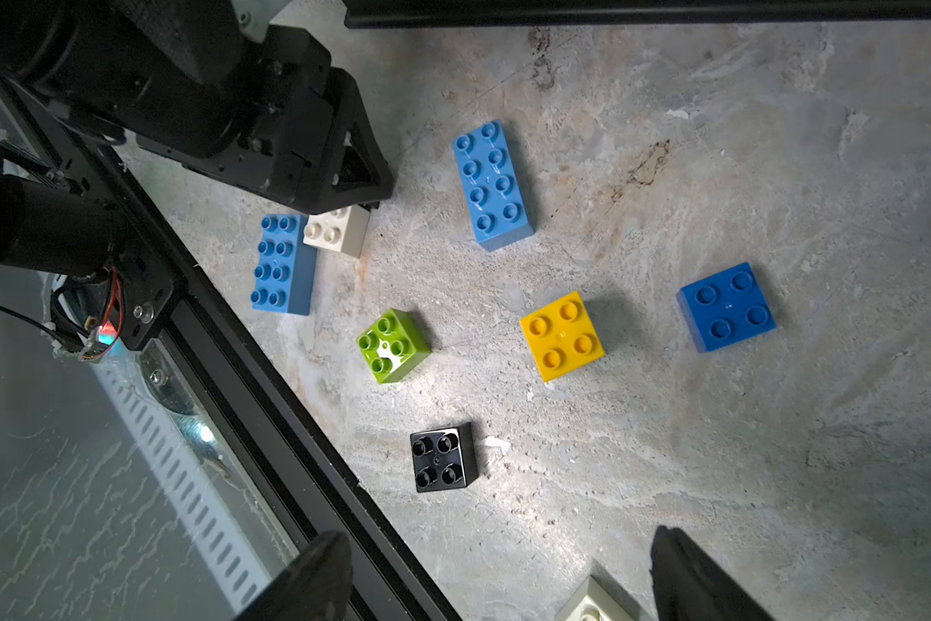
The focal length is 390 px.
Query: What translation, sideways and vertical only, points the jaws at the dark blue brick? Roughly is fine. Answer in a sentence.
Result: Jog 0.11 m to the right and 0.02 m up.
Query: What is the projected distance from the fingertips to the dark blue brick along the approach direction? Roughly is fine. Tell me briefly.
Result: Something like 0.11 m.
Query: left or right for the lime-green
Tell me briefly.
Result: Left, that's it.
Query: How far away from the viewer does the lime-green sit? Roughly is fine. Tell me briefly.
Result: Around 0.23 m.
